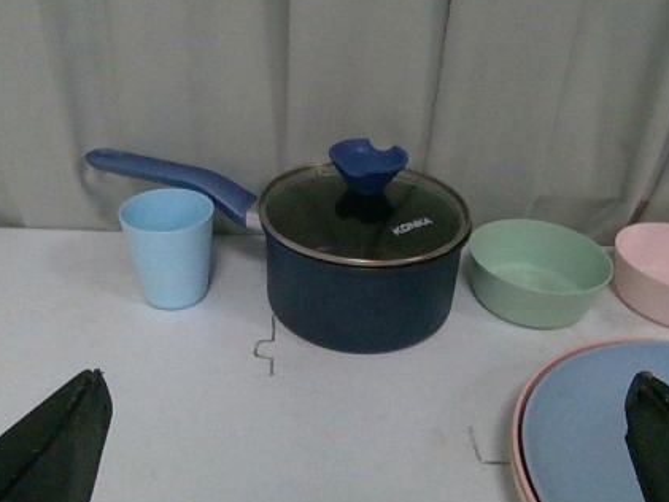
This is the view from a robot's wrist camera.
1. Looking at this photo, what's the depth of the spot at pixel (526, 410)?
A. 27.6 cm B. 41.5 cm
B.
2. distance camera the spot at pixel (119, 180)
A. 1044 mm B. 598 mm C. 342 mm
B.
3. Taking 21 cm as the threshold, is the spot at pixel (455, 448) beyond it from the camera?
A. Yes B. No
A.
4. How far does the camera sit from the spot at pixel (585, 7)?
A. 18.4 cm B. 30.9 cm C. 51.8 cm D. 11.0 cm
C.
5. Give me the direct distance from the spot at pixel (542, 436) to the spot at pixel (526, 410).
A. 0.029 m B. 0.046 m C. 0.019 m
C.
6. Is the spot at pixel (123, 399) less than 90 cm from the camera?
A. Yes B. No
A.
